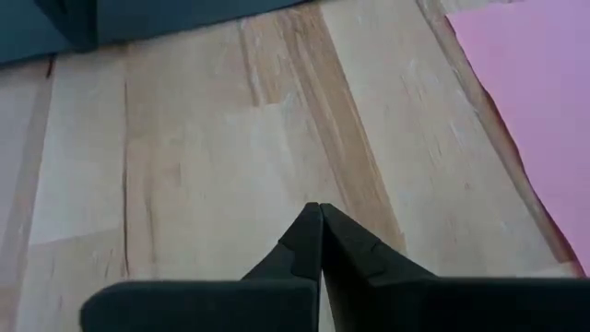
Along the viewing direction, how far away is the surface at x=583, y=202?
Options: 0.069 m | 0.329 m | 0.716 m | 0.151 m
0.151 m
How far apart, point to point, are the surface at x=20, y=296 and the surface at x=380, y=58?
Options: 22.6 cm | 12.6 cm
22.6 cm
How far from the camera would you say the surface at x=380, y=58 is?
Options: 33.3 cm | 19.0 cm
19.0 cm
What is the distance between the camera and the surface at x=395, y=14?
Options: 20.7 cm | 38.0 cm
20.7 cm
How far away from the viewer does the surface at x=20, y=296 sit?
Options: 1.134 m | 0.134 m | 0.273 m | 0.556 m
0.134 m
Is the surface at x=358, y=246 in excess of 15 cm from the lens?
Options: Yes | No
No
